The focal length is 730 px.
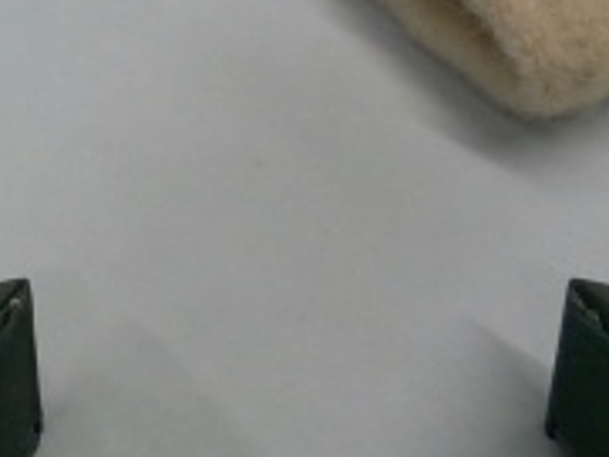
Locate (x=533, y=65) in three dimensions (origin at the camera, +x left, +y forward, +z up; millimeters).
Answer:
(-35, 120, 25)

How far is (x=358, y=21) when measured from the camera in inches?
5.79

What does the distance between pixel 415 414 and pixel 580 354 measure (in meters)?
0.027

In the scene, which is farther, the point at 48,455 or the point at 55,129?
the point at 55,129

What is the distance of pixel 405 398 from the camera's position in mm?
106

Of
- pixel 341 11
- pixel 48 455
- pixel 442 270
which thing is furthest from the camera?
pixel 341 11

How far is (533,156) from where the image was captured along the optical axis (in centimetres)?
13.2

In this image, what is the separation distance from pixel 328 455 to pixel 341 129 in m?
0.058

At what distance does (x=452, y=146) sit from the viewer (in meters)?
0.132

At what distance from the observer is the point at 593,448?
0.276ft

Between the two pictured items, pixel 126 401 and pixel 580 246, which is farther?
pixel 580 246

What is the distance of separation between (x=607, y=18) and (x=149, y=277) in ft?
0.272

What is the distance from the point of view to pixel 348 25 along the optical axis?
14.6cm

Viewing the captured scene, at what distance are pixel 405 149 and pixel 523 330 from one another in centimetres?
3.7

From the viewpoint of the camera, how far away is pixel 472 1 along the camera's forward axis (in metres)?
0.126

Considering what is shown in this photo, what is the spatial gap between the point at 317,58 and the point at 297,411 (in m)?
0.069

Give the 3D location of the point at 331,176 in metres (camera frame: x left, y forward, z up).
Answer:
(-0.004, 0.126, 0.009)

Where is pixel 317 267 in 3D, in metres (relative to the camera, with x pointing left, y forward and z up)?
(-0.002, 0.116, -0.006)

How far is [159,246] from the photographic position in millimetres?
116

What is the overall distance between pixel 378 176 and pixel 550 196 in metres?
0.029

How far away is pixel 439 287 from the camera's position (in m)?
0.116

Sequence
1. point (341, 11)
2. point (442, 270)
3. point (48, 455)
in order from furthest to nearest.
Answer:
point (341, 11) > point (442, 270) > point (48, 455)

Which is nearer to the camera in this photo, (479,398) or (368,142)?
(479,398)
